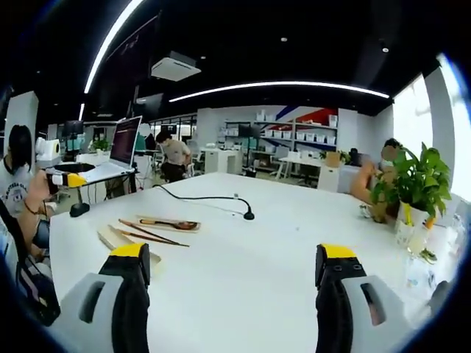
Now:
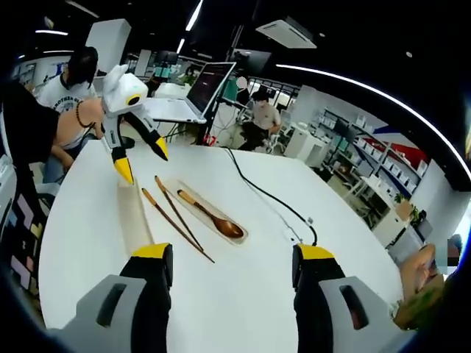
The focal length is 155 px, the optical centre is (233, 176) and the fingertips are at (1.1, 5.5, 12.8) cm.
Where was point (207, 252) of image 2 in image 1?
[181, 243]
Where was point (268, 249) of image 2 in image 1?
[220, 225]
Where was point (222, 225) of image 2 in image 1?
[180, 225]
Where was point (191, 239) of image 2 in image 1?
[165, 240]
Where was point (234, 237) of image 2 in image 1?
[191, 228]
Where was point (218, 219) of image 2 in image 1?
[176, 223]
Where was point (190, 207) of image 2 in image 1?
[153, 225]
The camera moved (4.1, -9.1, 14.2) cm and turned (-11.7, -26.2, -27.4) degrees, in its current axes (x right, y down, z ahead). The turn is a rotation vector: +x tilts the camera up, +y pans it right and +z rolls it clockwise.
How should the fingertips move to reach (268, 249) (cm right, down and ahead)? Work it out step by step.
In image 1: (220, 225)
Lens distortion: too large to triangulate
Estimated depth ≈ 31.0 cm
Right of the camera ≈ 7.8 cm
Down from the camera ≈ 16.3 cm
Offset = (right, down, depth) - fingertips = (7.8, 16.3, 31.0) - (1.1, 5.5, 12.8) = (6.7, 10.8, 18.2) cm
Between the fingers? no
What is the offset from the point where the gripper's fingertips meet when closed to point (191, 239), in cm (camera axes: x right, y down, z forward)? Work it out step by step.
In image 1: (165, 240)
Lens distortion: large, but it mostly cancels out here
With the camera's turn undone = (165, 240) rotated by (11.7, 26.2, 27.4) degrees = (227, 184)
Parallax in y = 184 - 239 = -55 px
Pixels from centre = 184 - 176 = 8 px
Depth = (focal length * move down - pixels from centre * move ahead) / parallax = (155 * (-9.1) - 8 * 14.2) / (-55) = (-1410.5 - 113.6) / (-55) = -1524.1 / (-55) = 27.7 cm
Right of the camera ≈ -8.1 cm
Down from the camera ≈ 12.3 cm
Offset = (right, down, depth) - fingertips = (-8.1, 12.3, 27.7) - (1.1, 5.5, 12.8) = (-9.2, 6.8, 14.9) cm
Between the fingers? no
